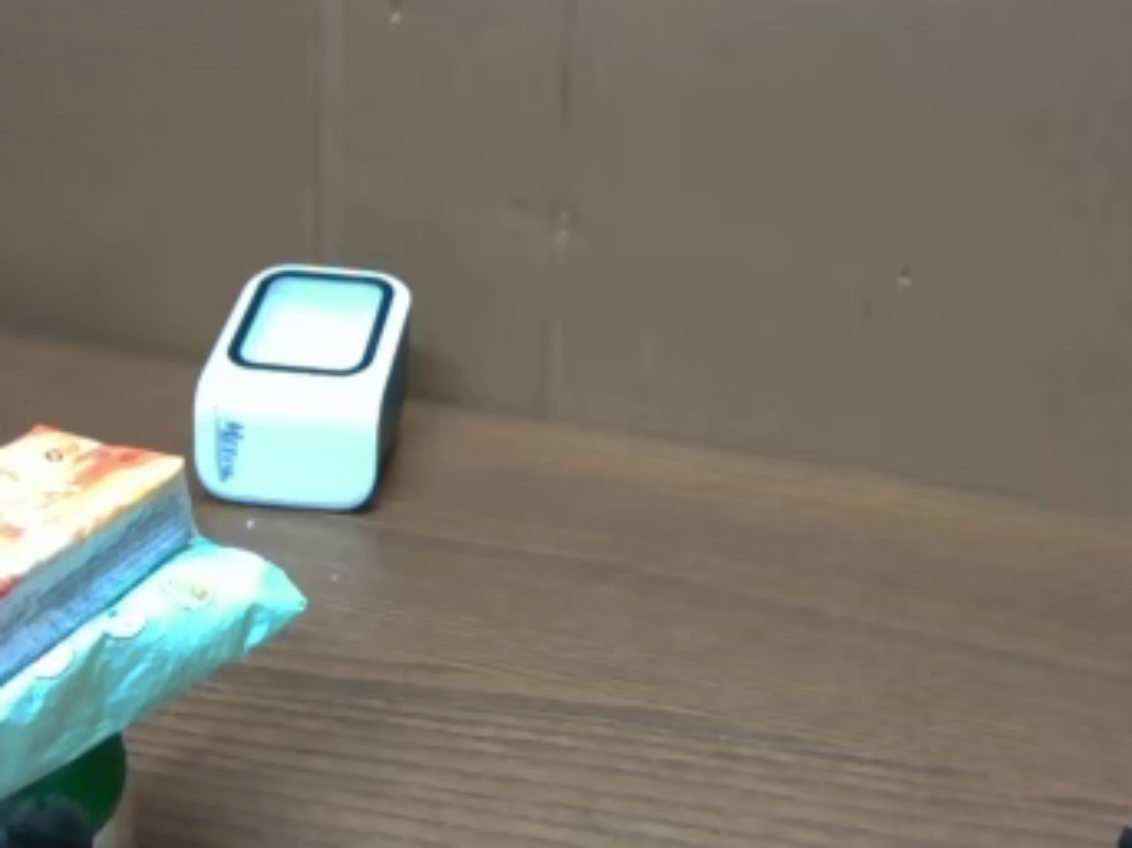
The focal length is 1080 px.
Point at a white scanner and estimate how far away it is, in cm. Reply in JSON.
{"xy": [308, 387], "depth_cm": 50.8}
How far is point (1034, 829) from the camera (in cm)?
36.1
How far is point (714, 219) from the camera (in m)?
0.581
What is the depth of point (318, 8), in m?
0.588
